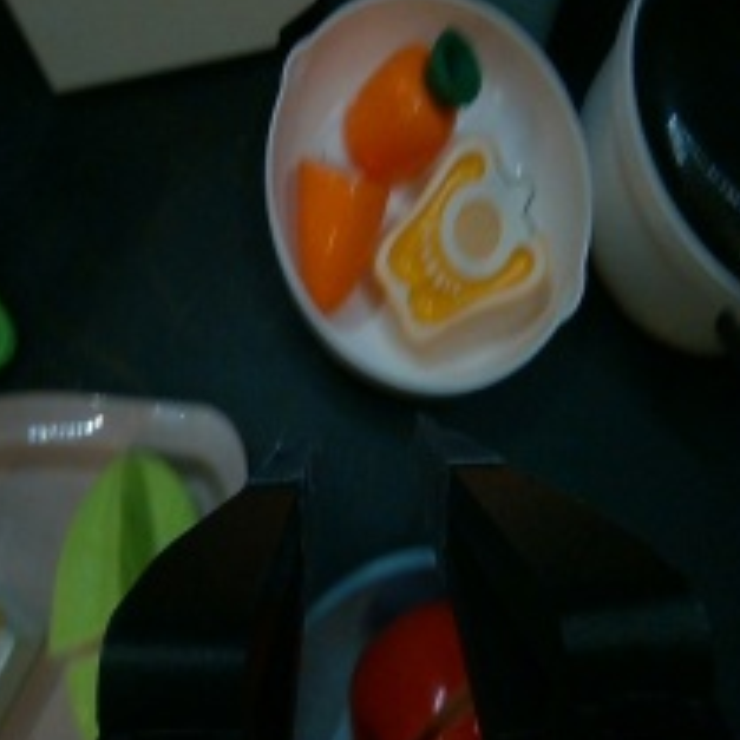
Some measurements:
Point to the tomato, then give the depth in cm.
(419, 724), 16.1 cm

